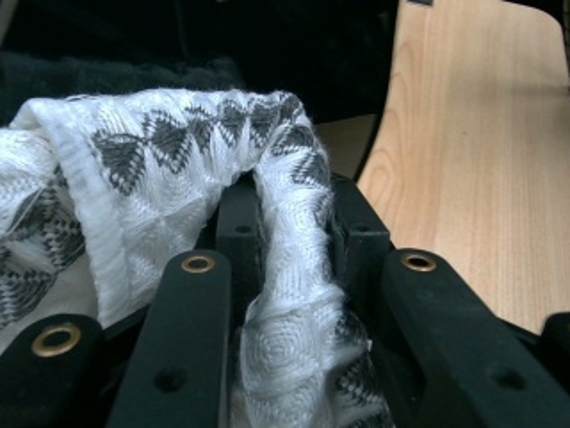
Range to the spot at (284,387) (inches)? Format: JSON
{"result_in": 3.0}
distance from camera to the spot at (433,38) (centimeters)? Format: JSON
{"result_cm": 30.2}
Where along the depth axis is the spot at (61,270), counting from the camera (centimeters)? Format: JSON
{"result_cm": 8.3}
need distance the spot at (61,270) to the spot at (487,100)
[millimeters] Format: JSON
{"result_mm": 276}
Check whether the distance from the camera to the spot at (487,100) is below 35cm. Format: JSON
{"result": true}
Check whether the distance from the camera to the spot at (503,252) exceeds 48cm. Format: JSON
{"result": false}
